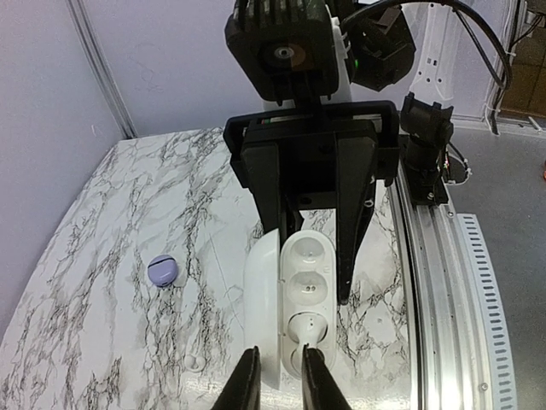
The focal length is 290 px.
1. Find the distance between the point at <98, 164> and the camera.
A) 5338 millimeters
B) 679 millimeters
C) 2684 millimeters
D) 1350 millimeters
B
2. Which lies at a shorter distance from the camera: the point at <397, 318> or the point at <293, 254>?
A) the point at <293, 254>
B) the point at <397, 318>
A
3. How far is the point at <135, 83> from where the picture was taken?
A) 675 millimeters
B) 430 millimeters
A
4. How far is the point at <506, 152> from me, looking through this camera?
A) 503 millimeters
B) 974 millimeters
A
5. Figure out whether the point at <142, 367> or the point at <111, 255> is nearer the camera.
A) the point at <111, 255>
B) the point at <142, 367>
B
6. Q: distance between the point at <142, 367> and the point at <397, 318>?
A) 680 millimeters
B) 341 millimeters
B
7. Checking: how far is the point at <293, 254> from the point at <98, 164>?
A) 471 millimeters
B) 291 millimeters
C) 762 millimeters
C
